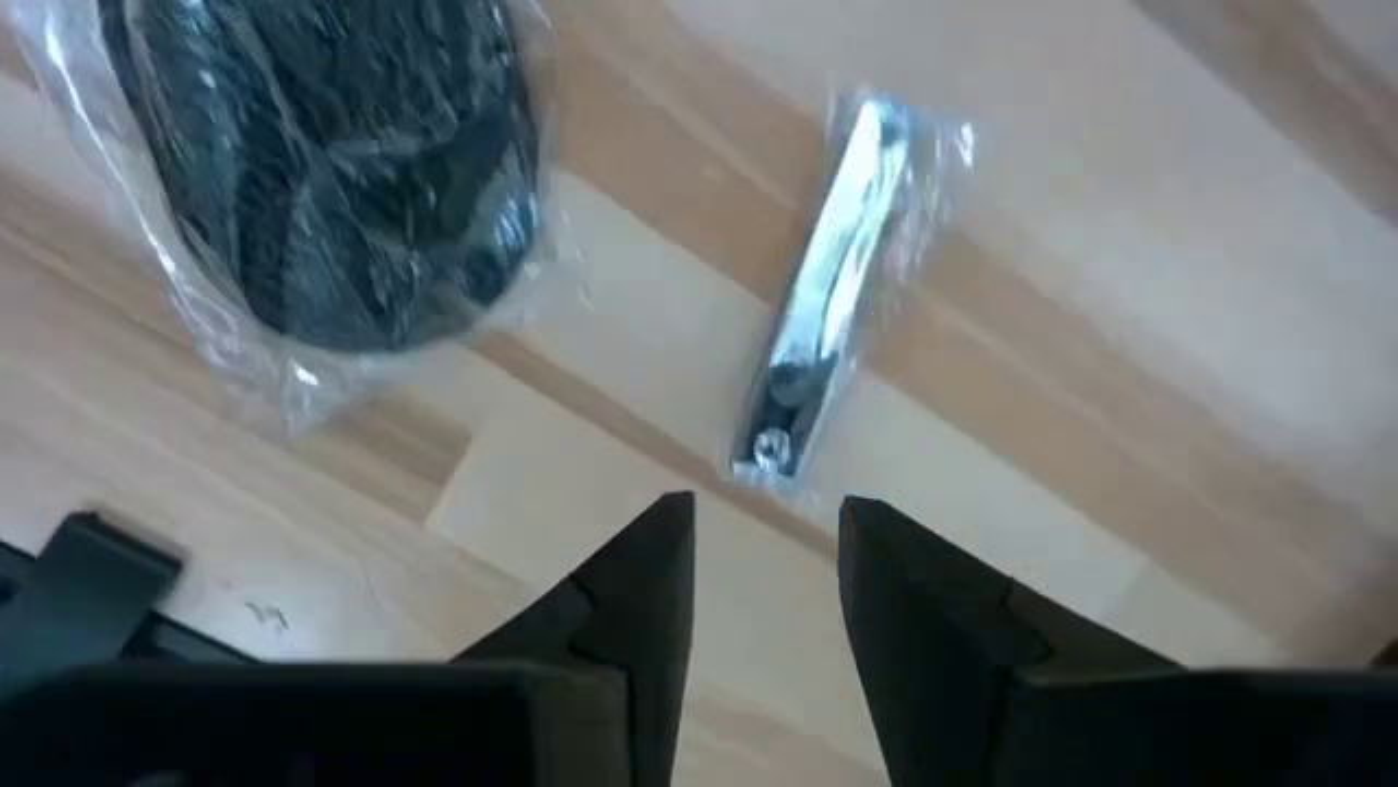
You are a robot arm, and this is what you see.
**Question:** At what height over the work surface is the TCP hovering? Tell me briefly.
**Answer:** The drop is 5.3 cm.

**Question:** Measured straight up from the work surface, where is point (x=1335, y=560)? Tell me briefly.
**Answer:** It's 0.0 cm up.

